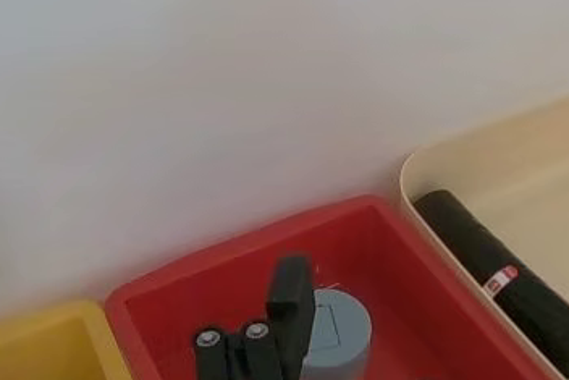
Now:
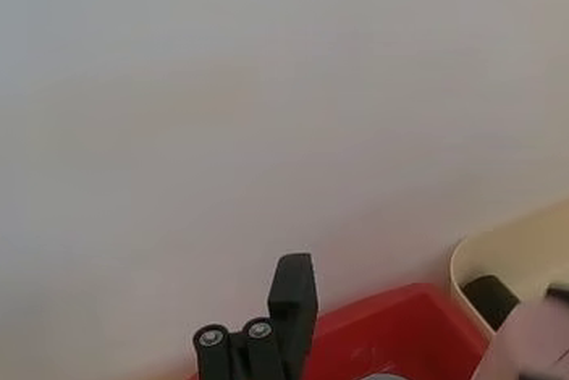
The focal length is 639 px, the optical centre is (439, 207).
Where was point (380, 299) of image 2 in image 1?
[324, 212]
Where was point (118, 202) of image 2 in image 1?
[8, 89]
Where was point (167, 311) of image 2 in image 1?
[79, 219]
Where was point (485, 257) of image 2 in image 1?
[437, 170]
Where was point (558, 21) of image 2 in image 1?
out of view
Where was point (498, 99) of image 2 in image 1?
out of view
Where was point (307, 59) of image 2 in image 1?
out of view
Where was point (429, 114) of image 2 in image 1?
[376, 3]
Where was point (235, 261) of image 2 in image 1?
[156, 164]
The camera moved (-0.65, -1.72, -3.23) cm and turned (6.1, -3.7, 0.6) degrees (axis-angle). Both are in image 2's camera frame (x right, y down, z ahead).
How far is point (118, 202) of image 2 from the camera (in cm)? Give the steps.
Match in image 1: (8, 89)
Lens distortion: too large to triangulate
Depth by eye ≈ 32.0 cm
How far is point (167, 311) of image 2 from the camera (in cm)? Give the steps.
Match in image 1: (79, 219)
Lens distortion: small
With the camera's turn undone = (79, 219) rotated by (-6.1, 3.7, -0.6) degrees = (129, 289)
Shift in x = 129 - 167 = -38 px
Pixels from centre = 129 - 439 = -310 px
Depth = (focal length × move right - pixels from centre × move ahead) / shift = (639 × (-0.65) - (-310) × (-3.23)) / (-38) = (-415.35 - 1001.3) / (-38) = -1416.65 / (-38) = 37.3 cm
